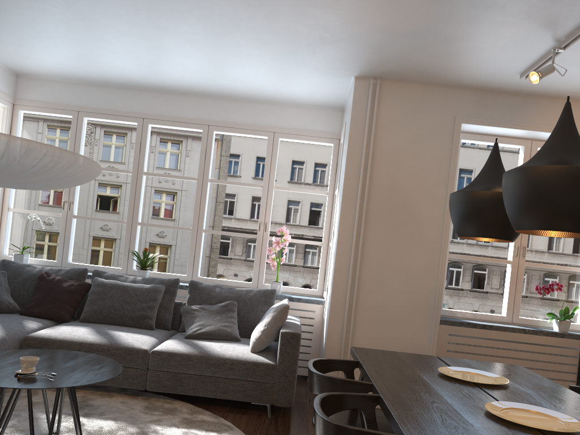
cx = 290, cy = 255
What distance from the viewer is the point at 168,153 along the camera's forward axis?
60.6 m

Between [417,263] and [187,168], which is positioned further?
[187,168]

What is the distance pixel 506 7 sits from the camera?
9.57 feet

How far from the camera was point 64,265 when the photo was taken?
5255mm

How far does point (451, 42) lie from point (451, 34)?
0.37 ft

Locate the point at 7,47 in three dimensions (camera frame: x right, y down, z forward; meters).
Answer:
(-2.53, -1.86, 4.48)

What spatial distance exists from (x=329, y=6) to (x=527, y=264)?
9.35 feet

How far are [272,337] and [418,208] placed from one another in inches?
65.2

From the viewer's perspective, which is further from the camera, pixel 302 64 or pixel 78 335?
pixel 302 64

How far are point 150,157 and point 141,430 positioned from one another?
61.2 metres

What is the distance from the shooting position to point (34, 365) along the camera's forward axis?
8.46 feet

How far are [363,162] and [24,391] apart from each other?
10.4 feet

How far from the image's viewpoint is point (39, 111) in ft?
17.2

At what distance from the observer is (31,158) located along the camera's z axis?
8.35ft

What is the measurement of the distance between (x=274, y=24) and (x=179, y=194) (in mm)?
58708

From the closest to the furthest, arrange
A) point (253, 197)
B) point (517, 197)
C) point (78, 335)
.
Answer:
point (517, 197) → point (78, 335) → point (253, 197)

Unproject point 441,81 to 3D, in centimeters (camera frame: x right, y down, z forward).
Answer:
(126, -144, 417)

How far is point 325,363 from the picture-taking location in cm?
276

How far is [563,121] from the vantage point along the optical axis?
1.93 meters

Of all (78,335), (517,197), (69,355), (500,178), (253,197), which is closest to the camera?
(517,197)

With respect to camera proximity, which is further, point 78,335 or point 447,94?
point 447,94

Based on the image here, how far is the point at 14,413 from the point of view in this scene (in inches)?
127

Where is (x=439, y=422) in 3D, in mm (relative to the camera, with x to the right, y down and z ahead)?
(538, 602, 1797)
